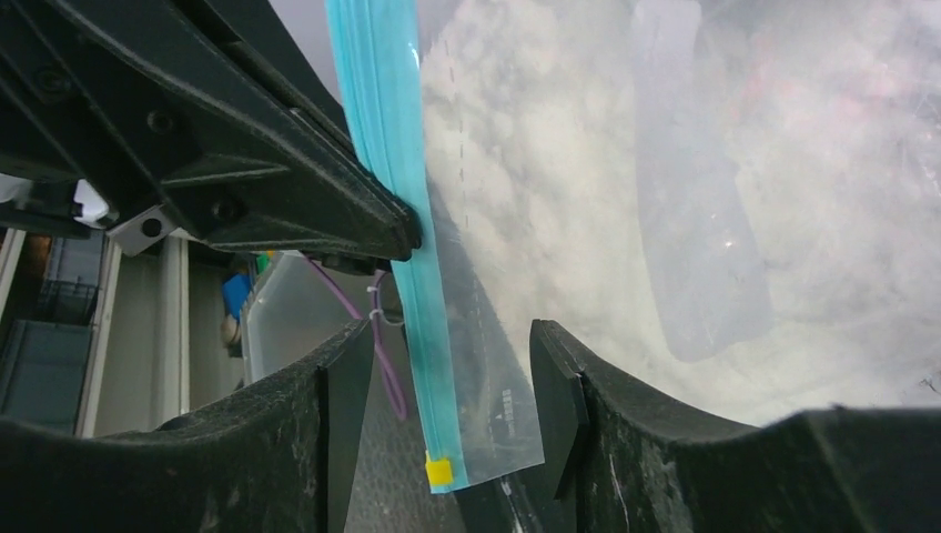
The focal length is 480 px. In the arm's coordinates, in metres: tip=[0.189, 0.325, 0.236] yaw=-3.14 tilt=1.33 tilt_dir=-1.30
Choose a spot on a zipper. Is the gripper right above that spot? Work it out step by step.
Zipper: pixel (388, 167)
Going straight down, the gripper lands at: (451, 328)
Error right in the image ≈ 0.025 m (as if seen from straight overhead; perspective puts the point's pixel left of the landing spot)
Error up in the image ≈ 0.029 m
Image right, in the arm's axes = (cos(yaw), sin(yaw)) = (cos(-3.14), sin(-3.14)) = (-1.000, -0.002)
Image up, in the arm's axes = (-sin(yaw), cos(yaw)) = (0.002, -1.000)
Move = error right * image right + error up * image up = 0.025 * (-1.000, -0.002) + 0.029 * (0.002, -1.000) = (-0.025, -0.029) m
Target = tip + move = (0.189, 0.325) + (-0.025, -0.029) = (0.164, 0.296) m
Distance to move = sqrt((-0.025)^2 + (-0.029)^2) = 0.038 m
Lined up (within 0.02 m)? 0.038 >= 0.02, so no
